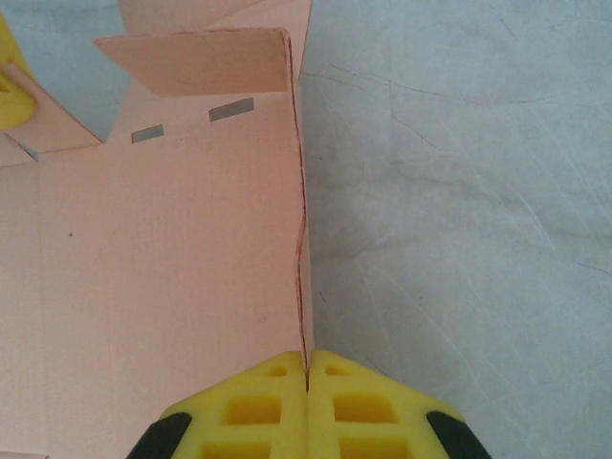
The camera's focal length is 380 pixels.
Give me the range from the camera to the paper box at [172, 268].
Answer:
0.144 m.
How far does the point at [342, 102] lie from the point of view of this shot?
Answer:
0.178 m.
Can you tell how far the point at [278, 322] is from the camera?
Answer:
0.130 m.
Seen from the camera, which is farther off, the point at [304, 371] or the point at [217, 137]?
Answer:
The point at [217, 137].
